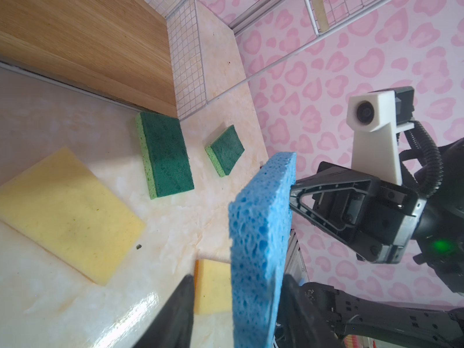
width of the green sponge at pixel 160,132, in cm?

6.9 centimeters

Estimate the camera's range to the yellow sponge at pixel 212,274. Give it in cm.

31.4 centimeters

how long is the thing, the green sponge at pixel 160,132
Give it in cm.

11.5 centimeters

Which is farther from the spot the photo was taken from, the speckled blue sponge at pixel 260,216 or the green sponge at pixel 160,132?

the green sponge

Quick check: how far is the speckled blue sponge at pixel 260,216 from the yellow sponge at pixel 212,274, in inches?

11.4 inches

